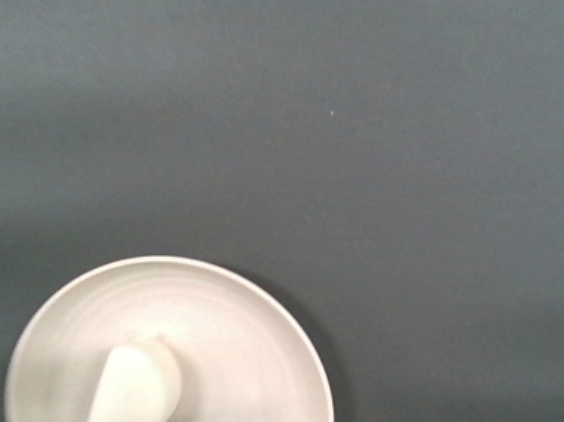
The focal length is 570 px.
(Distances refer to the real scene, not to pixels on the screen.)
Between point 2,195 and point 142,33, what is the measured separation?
0.132m

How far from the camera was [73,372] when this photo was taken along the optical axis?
1.179 ft

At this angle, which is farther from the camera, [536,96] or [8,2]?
[8,2]

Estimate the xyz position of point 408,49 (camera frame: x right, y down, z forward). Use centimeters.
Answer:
(7.3, -9.2, 33.3)

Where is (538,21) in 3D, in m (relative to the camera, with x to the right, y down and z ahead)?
(0.146, -0.108, 0.325)

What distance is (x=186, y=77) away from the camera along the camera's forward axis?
34.6 cm

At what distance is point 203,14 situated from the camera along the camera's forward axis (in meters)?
0.342

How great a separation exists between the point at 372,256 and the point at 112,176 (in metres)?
0.165

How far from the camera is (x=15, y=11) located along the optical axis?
1.154 feet

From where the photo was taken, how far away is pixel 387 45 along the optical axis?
13.14 inches

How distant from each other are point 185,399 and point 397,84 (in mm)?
232

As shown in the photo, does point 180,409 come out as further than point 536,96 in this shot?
Yes

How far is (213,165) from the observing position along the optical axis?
350mm

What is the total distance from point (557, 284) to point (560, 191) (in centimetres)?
5.7

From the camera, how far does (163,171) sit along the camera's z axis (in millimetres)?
353

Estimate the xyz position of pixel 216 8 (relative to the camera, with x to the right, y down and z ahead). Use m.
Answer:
(-0.037, -0.116, 0.341)

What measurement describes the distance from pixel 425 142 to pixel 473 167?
0.104 feet

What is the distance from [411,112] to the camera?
0.336m

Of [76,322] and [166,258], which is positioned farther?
[76,322]

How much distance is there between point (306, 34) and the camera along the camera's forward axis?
0.338m

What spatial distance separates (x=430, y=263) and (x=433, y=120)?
0.085m
